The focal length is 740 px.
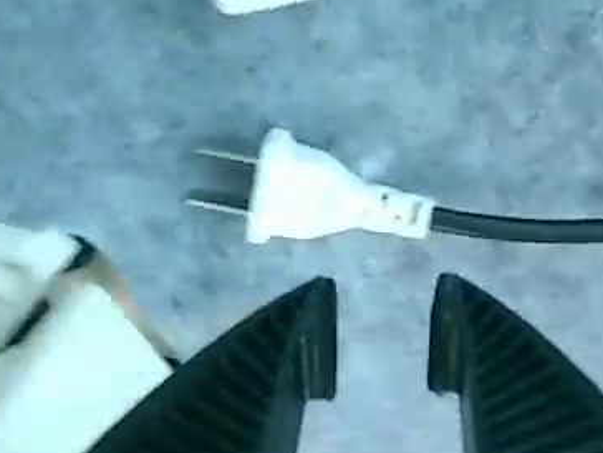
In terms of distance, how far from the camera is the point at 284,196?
0.514ft

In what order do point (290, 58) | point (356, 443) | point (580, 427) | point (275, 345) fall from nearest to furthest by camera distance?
point (580, 427)
point (275, 345)
point (290, 58)
point (356, 443)

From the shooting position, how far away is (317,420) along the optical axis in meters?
0.204

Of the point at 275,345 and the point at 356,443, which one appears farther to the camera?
the point at 356,443

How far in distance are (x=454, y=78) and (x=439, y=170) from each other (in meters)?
0.022

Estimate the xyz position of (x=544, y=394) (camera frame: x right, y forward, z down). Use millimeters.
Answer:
(32, 98, 22)

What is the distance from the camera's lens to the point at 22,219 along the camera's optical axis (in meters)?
0.180

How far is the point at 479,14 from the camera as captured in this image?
0.144 m

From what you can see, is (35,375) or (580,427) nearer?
(580,427)

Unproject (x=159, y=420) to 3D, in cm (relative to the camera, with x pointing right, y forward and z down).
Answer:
(-1.7, 9.9, 2.4)

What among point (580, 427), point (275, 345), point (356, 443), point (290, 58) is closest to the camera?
point (580, 427)

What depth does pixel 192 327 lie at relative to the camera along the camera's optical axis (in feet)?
0.625

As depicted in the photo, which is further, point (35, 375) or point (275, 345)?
point (35, 375)

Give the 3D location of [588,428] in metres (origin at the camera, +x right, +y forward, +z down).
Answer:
(0.035, 0.091, 0.025)

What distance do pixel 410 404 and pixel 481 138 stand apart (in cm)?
7.8

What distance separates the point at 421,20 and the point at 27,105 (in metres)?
0.085

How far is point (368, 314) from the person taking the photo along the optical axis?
0.608ft

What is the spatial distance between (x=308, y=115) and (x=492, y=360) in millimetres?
74

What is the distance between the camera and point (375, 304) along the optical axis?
18.3 cm

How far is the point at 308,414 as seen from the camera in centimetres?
20.3

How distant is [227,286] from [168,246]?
0.017 meters

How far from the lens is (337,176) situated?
15.8cm

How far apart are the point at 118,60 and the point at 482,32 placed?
0.075 meters
